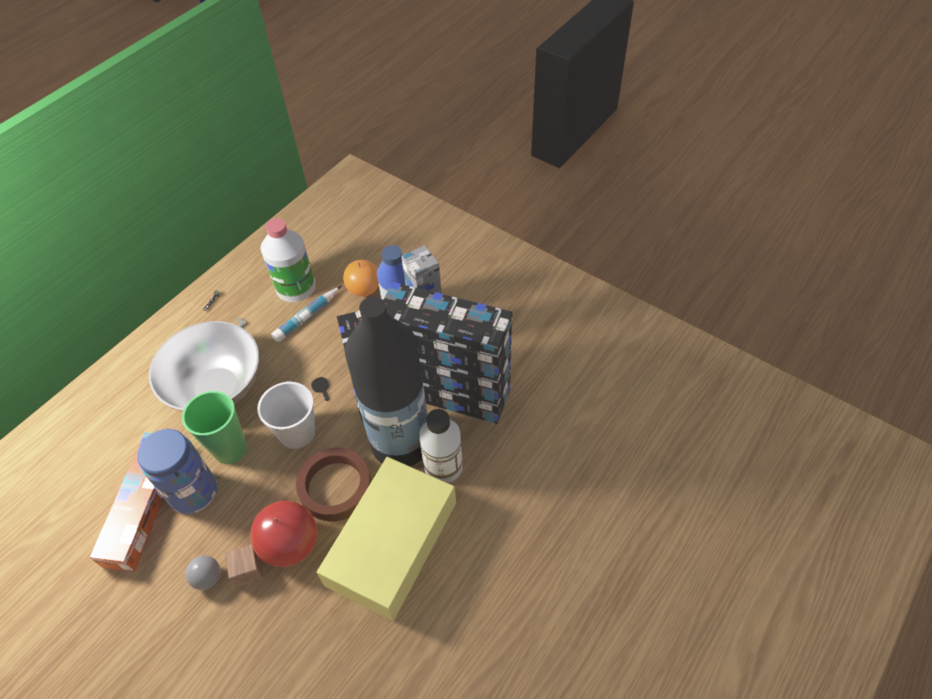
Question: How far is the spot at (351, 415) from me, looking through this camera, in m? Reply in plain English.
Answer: Approximately 1.123 meters.

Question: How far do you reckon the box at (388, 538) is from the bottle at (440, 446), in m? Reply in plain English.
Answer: Best guess: 0.133 meters.

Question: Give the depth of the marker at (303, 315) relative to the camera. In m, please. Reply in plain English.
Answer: I'd estimate 1.216 meters.

